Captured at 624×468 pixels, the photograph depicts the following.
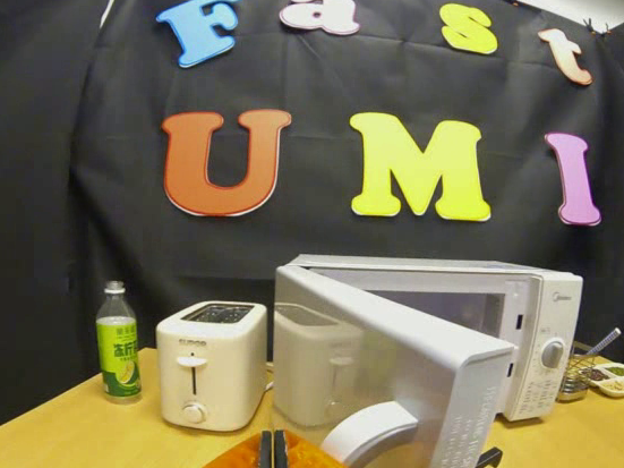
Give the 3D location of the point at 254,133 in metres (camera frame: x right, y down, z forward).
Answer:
(-0.133, -0.277, 0.831)

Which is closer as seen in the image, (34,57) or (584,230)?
(34,57)

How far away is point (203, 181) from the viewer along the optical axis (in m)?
0.808

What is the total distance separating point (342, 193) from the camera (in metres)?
0.821

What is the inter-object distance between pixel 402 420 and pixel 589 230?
1035 mm

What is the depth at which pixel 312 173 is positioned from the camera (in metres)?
0.824

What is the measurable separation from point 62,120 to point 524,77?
1294 millimetres

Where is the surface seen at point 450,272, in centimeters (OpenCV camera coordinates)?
(17.4, 5.1, 42.8)

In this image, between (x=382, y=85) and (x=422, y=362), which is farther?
(x=382, y=85)

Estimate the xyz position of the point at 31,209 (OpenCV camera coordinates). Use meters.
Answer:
(-0.638, -0.088, 0.649)

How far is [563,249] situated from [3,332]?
4.575 feet

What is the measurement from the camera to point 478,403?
0.113m

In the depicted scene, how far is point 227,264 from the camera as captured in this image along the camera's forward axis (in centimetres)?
78.6

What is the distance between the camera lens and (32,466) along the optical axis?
21.9 cm

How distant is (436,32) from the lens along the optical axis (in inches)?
35.07

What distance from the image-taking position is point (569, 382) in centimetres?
46.7

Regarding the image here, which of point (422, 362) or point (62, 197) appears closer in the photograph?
point (422, 362)

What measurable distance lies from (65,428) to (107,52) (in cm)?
108.3

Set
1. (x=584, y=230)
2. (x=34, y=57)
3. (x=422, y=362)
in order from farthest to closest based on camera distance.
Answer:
(x=584, y=230) > (x=34, y=57) > (x=422, y=362)

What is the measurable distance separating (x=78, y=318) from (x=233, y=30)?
0.990m

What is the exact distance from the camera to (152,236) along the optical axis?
0.782m

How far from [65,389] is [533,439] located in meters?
0.994

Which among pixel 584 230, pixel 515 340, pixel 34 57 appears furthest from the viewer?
pixel 584 230
